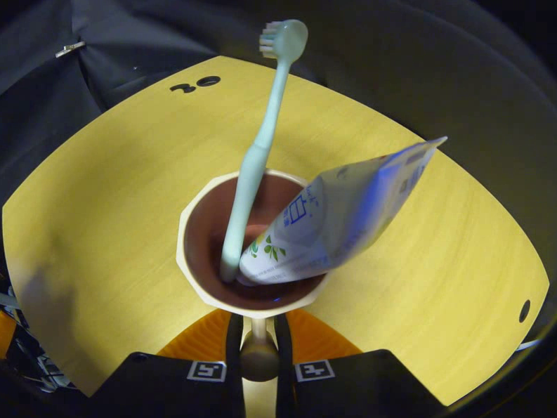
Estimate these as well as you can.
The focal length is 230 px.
### Depth check: is the spot at pixel 114,128 in front of the cup at 199,224 from the camera's point of view?
no

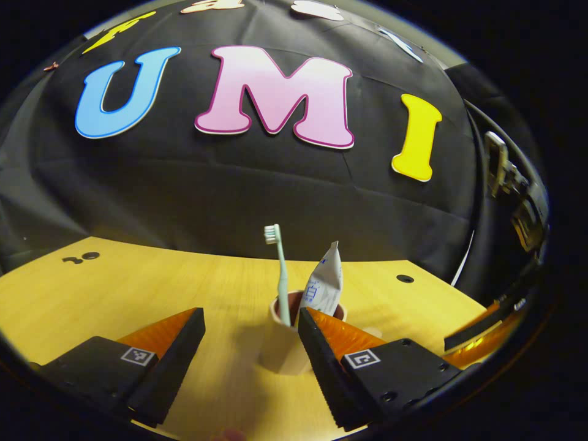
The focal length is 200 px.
### Depth check: is the spot at pixel 250,144 in front of the wooden desktop at 108,294 from the camera's point of view?
no

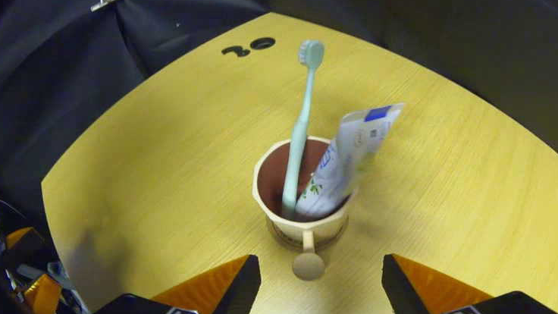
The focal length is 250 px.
### Depth check: is the spot at pixel 167,272 in front of the cup handle at 308,262 from the camera's point of view?
no

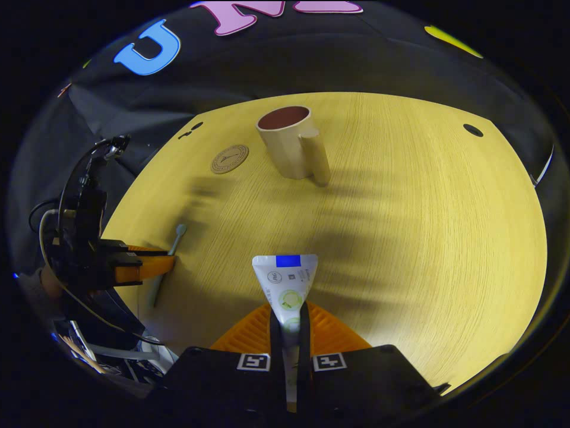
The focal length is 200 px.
### Depth check: is the white toothpaste tube at 287,286 in front of the desktop at 429,249 from the camera's point of view?
yes

